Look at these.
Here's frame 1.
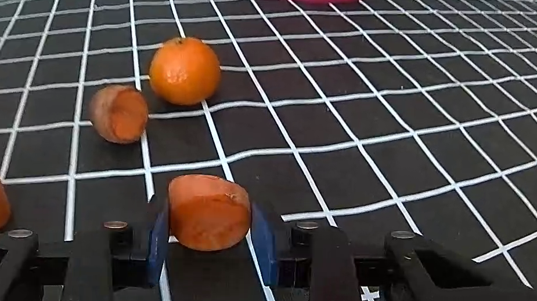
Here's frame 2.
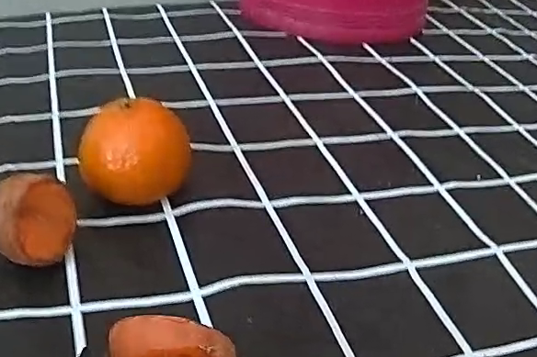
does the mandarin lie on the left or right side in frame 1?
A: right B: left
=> B
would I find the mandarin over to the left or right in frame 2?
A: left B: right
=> A
